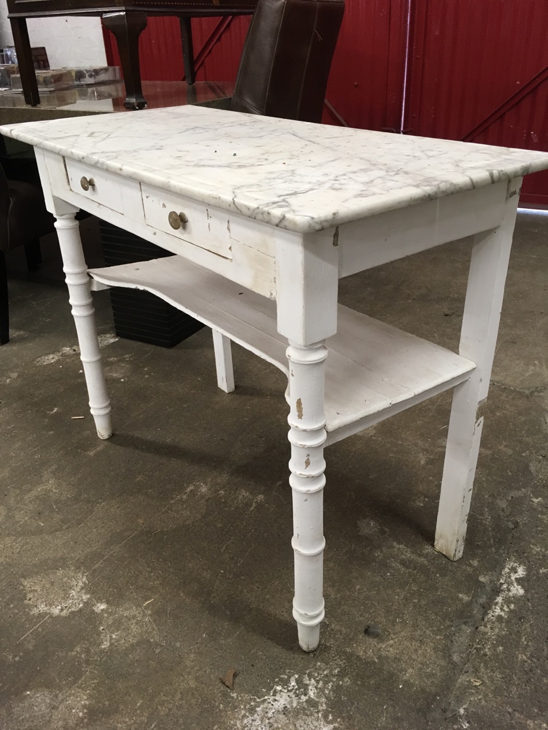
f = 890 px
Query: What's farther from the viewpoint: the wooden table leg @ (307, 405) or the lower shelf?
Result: The lower shelf.
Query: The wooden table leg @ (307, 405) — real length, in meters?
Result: 0.71 m.
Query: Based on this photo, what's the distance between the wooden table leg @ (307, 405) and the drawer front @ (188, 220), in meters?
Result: 0.40 m.
